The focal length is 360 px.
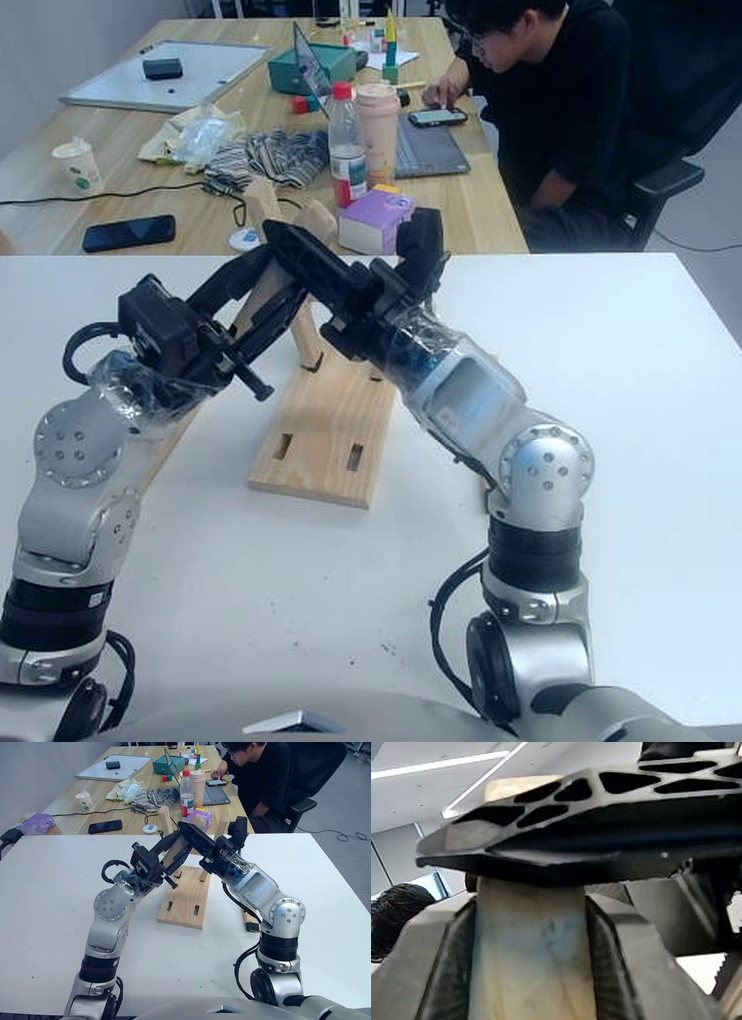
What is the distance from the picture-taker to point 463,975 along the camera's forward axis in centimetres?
8.1

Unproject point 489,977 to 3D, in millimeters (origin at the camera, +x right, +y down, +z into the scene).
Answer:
(-16, 23, 86)

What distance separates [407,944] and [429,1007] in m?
0.016

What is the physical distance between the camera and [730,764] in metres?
0.108

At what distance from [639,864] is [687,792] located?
0.072 feet

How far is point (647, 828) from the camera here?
0.092 metres

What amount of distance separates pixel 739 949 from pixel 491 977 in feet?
0.289

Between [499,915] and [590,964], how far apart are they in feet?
0.080

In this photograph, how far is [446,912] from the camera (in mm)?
81

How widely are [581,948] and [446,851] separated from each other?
0.136 ft

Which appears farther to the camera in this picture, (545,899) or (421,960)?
(545,899)

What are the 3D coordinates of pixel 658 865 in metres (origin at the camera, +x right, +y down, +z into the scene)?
(0.026, -0.004, 0.095)

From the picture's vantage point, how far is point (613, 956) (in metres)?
0.072

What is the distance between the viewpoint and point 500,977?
0.283ft

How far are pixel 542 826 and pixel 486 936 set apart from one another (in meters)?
0.030

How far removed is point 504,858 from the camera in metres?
0.089

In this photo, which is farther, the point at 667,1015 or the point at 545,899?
the point at 545,899

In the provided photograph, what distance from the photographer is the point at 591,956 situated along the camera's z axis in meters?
0.087

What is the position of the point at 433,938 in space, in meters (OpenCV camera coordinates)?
(-0.025, 0.012, 0.072)

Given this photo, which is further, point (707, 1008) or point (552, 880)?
point (552, 880)

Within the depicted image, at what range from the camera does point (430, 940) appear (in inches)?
2.83
